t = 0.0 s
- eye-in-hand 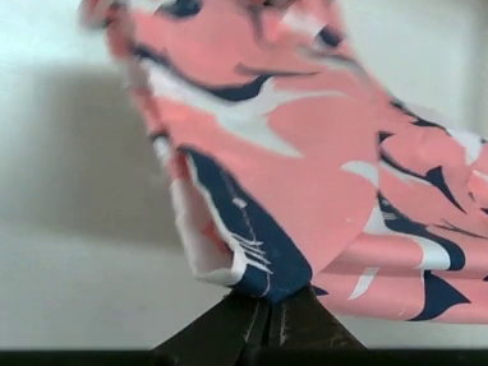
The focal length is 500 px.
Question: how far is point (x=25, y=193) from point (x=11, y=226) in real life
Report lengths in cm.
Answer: Around 3.0 centimetres.

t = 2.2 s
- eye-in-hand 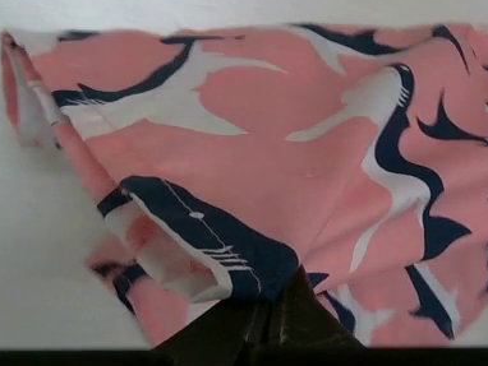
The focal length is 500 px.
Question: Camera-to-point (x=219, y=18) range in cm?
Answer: Around 40.3 centimetres.

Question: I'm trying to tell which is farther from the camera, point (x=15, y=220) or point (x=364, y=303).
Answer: Point (x=364, y=303).

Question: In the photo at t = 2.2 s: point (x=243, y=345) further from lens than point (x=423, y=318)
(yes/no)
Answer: No.

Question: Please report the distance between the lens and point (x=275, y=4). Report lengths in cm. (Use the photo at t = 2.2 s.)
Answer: Around 41.5 centimetres.

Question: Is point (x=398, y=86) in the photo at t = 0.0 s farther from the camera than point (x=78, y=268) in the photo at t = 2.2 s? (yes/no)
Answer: Yes.

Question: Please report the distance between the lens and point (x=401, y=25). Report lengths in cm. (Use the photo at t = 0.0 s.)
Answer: Around 64.9 centimetres.

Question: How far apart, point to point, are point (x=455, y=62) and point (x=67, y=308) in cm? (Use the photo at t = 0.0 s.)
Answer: Around 59.2 centimetres.

